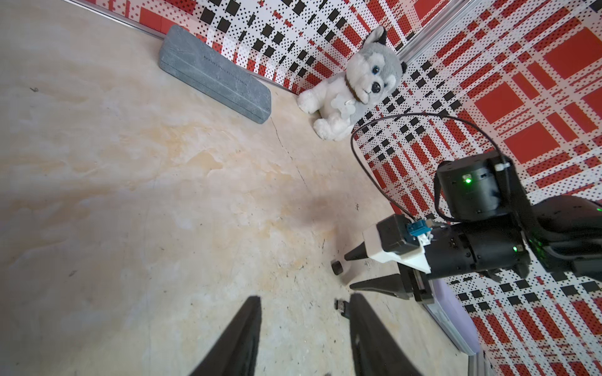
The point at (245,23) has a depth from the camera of 0.402 metres.
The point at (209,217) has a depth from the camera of 0.231 metres.
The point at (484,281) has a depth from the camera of 0.571 metres.
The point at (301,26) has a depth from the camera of 0.451 metres.
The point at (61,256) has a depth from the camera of 0.146 metres.
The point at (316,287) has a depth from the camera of 0.286 metres.
